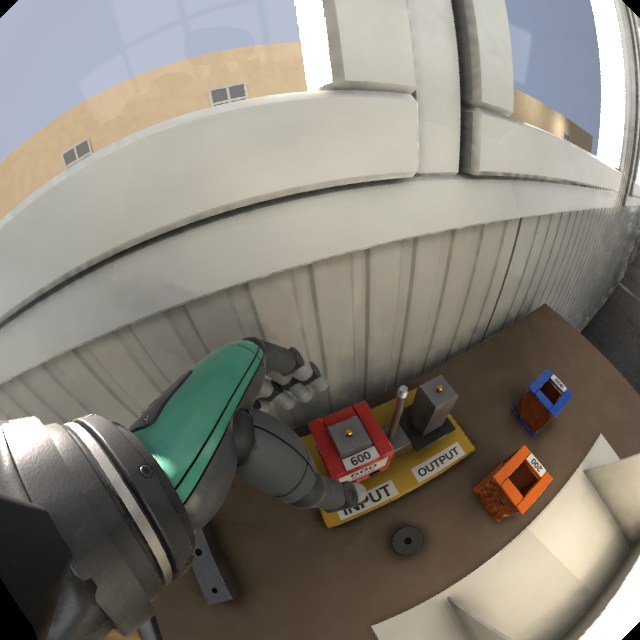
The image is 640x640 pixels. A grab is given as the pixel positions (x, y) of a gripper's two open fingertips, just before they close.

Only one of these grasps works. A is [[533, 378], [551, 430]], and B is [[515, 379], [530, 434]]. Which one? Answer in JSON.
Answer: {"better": "A", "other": "slips"}

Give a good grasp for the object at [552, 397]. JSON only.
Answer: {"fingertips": [[523, 385], [560, 420]]}

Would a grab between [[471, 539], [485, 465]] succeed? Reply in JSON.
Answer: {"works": false, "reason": "slips"}

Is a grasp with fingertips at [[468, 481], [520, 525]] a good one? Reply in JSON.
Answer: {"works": true}

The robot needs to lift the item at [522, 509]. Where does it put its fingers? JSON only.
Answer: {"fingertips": [[509, 451], [509, 523]]}

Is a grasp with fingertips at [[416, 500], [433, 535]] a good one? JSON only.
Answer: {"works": false, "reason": "misses"}

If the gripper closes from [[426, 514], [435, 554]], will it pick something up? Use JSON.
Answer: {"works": false, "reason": "misses"}

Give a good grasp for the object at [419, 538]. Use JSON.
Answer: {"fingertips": [[404, 518], [406, 564]]}

